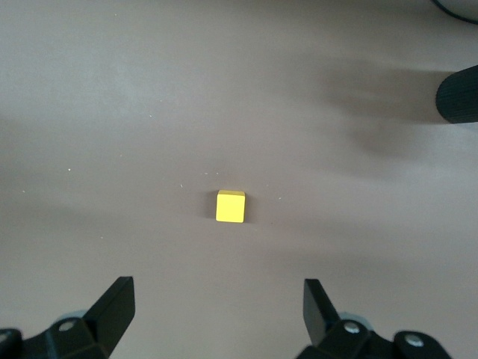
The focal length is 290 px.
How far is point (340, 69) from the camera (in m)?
0.533
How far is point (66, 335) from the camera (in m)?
0.101
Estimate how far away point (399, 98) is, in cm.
54.0
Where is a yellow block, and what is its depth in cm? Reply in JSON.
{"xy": [231, 201], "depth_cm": 51.3}
